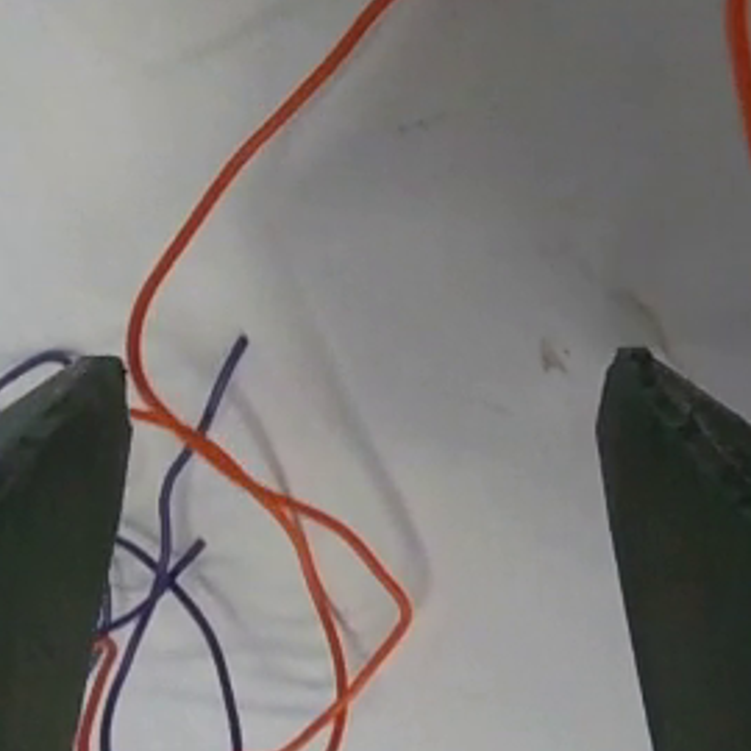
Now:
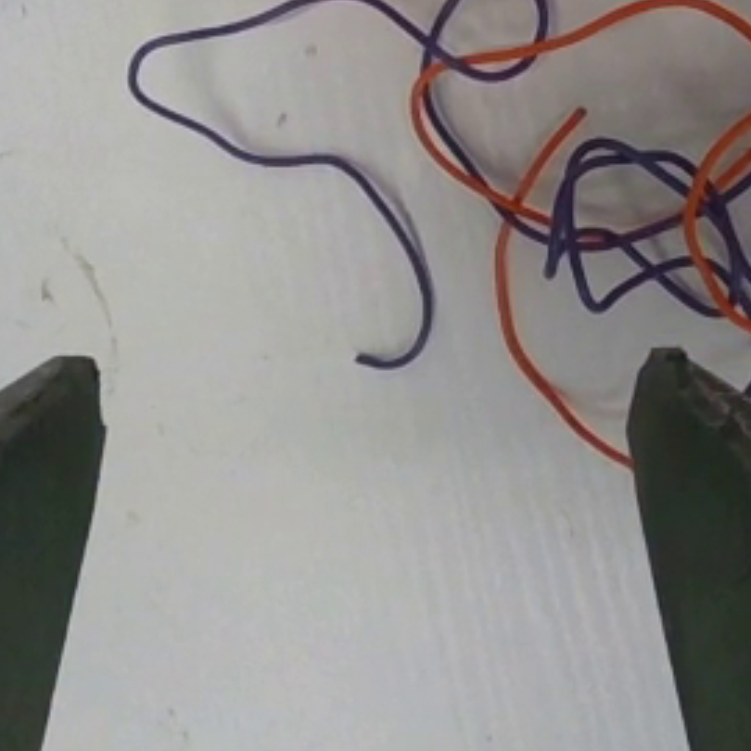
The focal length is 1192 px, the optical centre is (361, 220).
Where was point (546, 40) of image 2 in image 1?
out of view
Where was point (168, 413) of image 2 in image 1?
out of view
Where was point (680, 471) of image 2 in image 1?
on the gripper
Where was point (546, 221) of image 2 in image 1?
out of view
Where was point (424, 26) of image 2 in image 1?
out of view
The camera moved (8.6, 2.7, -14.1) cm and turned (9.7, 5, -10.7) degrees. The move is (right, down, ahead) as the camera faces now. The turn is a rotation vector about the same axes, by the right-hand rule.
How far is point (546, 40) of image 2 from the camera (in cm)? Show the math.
In image 1: out of view, so can't triangulate
Estimated depth ≈ 21.6 cm
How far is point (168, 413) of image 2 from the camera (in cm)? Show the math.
In image 1: out of view, so can't triangulate
Estimated depth ≈ 29.0 cm
